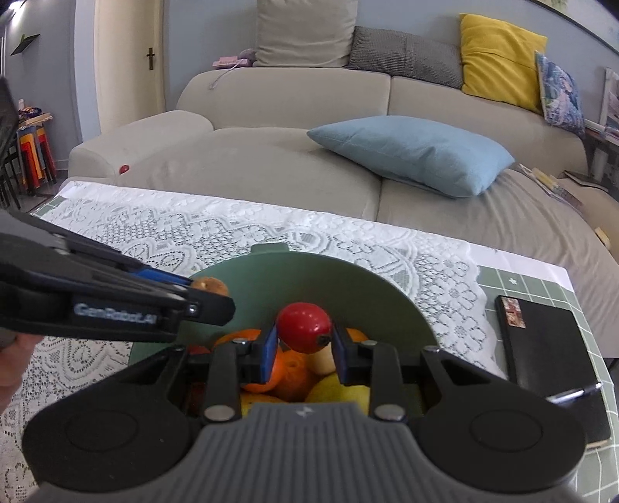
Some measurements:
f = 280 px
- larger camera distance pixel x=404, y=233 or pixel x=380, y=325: pixel x=404, y=233
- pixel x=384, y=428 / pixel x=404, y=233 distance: 42 centimetres
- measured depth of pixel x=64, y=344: 23 centimetres
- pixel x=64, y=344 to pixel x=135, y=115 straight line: 286 centimetres
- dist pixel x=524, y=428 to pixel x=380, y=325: 18 centimetres
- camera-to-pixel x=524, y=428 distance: 4 centimetres
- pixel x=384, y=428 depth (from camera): 5 centimetres
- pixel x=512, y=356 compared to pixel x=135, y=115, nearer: pixel x=512, y=356
